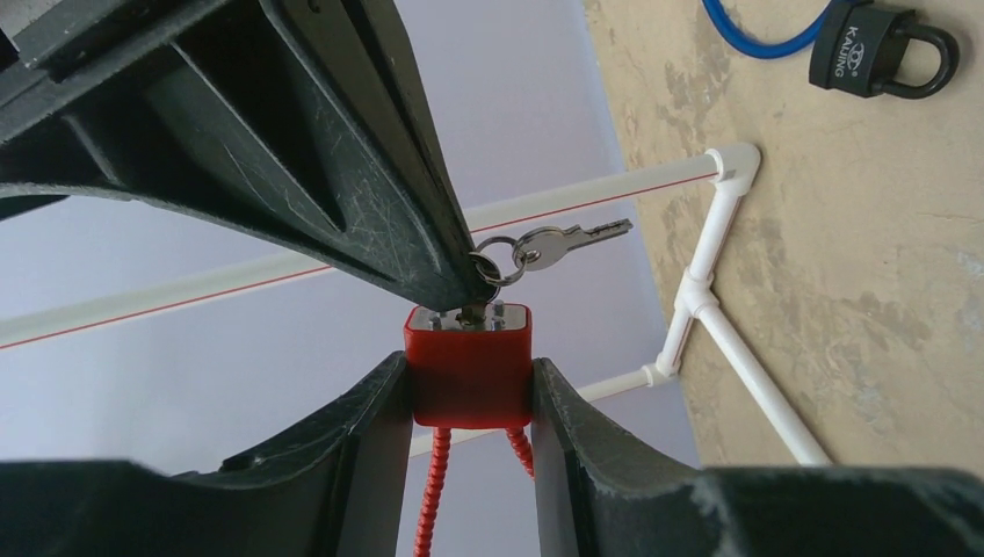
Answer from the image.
Packing a shelf left to right in the order shown in the photo, does the silver key at pixel (548, 243) go in after or before the black padlock at pixel (866, 31)?
(a) after
(b) before
b
If the robot grabbed the silver key at pixel (548, 243) when it meant to grab the black padlock at pixel (866, 31), did it err to the right or left?
(a) left
(b) right
a
If depth is the z coordinate along the optical axis, pointing away from the lens, is the depth of the black padlock at pixel (866, 31) lower than that of the red padlock at pixel (469, 354)?
(a) yes
(b) no
b
